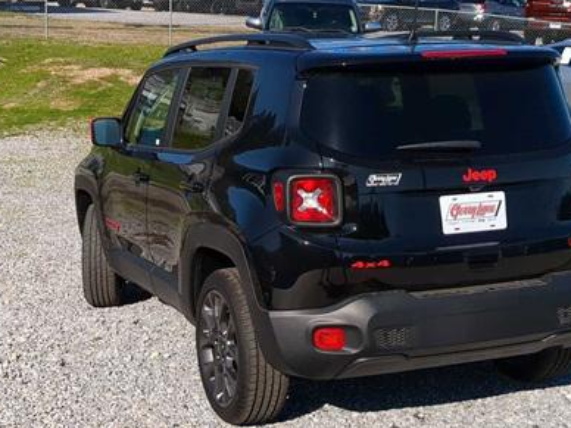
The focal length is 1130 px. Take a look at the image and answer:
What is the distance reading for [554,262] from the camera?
504 cm

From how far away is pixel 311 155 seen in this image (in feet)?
15.4

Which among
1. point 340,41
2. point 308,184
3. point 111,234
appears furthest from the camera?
point 111,234

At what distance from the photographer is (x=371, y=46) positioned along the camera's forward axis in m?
5.25

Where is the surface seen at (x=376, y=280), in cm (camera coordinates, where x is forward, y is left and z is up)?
(470, -38, -28)

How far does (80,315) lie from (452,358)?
124 inches

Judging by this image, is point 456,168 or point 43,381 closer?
point 456,168

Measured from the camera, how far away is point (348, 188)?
466cm

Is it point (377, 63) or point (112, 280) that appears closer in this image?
point (377, 63)

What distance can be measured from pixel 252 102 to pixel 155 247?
1272mm

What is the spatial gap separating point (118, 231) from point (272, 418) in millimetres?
1957

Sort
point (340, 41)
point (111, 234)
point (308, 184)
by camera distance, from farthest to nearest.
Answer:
point (111, 234)
point (340, 41)
point (308, 184)

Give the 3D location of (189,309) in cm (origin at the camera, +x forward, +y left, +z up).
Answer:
(561, 48, -48)

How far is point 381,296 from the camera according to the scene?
4.71 meters

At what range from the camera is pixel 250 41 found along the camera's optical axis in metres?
5.71

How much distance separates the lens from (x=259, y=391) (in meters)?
5.07

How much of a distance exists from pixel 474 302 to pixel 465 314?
0.21 feet

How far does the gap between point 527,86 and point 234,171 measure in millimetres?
1391

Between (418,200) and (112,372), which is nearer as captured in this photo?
(418,200)

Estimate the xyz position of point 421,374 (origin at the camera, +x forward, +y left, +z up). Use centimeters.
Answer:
(606, -73, -86)

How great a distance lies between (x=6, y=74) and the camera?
23373mm

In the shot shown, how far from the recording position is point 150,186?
6094mm

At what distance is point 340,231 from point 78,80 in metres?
18.2
